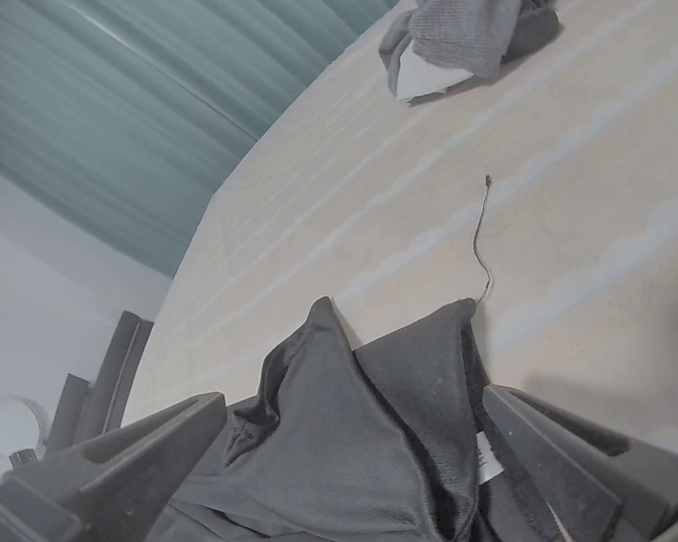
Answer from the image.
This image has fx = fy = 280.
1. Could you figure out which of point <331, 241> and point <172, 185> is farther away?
point <172, 185>
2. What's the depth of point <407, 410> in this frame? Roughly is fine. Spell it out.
one hundred thirty-six millimetres
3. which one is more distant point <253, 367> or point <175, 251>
point <175, 251>
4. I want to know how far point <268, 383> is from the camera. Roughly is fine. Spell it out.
two hundred twenty-two millimetres
